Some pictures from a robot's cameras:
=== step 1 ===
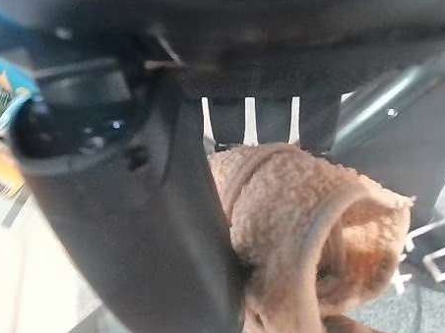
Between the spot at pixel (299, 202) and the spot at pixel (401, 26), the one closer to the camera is the spot at pixel (401, 26).
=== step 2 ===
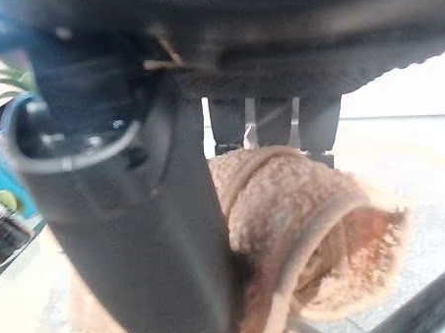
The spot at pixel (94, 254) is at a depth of 0.063 m.
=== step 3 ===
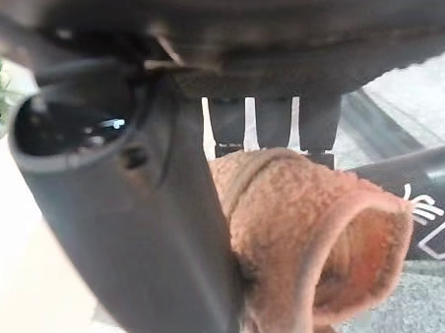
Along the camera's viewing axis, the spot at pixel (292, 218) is 0.076 m out.
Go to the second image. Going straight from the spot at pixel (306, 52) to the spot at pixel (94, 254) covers 0.058 m.
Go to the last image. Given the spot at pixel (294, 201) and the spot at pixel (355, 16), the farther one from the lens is the spot at pixel (294, 201).
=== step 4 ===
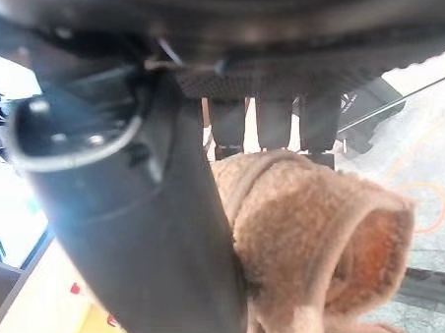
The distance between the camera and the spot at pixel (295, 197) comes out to 0.082 m.
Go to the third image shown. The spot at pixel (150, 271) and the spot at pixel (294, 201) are 0.040 m apart.
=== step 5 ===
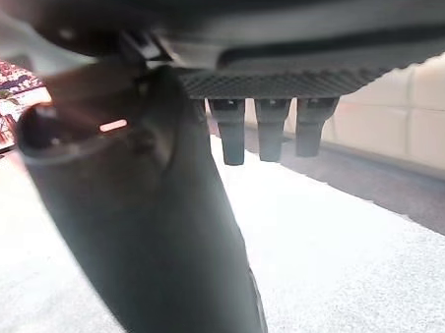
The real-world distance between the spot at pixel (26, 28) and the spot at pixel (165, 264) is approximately 0.051 m.
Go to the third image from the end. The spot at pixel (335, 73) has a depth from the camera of 0.059 m.
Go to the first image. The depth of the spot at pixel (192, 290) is 0.073 m.
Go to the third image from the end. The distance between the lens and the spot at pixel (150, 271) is 0.068 m.
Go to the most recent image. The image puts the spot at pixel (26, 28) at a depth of 0.053 m.
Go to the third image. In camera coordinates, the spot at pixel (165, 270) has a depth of 0.068 m.
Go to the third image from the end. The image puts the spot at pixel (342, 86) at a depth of 0.065 m.
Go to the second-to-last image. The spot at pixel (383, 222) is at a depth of 0.087 m.
